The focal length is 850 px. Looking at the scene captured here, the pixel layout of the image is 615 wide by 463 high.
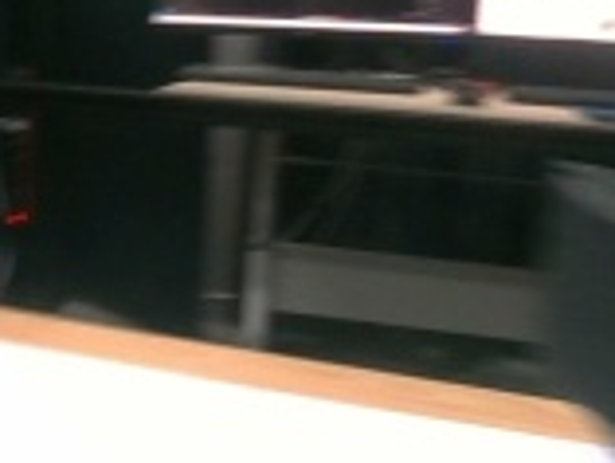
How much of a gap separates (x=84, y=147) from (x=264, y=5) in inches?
28.98

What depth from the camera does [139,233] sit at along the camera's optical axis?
2.219 m

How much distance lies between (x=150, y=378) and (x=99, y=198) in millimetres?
1832

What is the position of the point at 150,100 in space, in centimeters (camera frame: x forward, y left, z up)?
(123.5, 23.3, 19.4)

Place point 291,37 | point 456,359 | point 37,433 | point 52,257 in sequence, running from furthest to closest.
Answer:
point 52,257, point 456,359, point 291,37, point 37,433

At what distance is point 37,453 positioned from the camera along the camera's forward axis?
386 millimetres

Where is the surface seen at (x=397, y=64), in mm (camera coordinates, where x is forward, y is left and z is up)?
(1853, -185, 357)

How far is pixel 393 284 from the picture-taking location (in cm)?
194.5

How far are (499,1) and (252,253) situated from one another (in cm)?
72.0

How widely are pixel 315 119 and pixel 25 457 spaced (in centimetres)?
91.4

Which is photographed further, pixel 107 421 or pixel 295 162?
pixel 295 162

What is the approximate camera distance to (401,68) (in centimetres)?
185.2

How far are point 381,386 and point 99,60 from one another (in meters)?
1.844

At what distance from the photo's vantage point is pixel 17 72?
7.133 feet

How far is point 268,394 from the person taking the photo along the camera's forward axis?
0.483 m

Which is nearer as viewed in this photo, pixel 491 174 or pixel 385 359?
pixel 385 359

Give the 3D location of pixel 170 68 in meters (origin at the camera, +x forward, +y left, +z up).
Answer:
(2.103, 0.347, 0.409)

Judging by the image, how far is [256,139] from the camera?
70.52 inches

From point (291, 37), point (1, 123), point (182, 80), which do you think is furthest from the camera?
point (1, 123)

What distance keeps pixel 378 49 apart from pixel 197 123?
28.49 inches

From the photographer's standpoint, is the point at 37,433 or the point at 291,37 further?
the point at 291,37

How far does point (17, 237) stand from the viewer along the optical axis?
2280 millimetres

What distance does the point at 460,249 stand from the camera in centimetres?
227.3
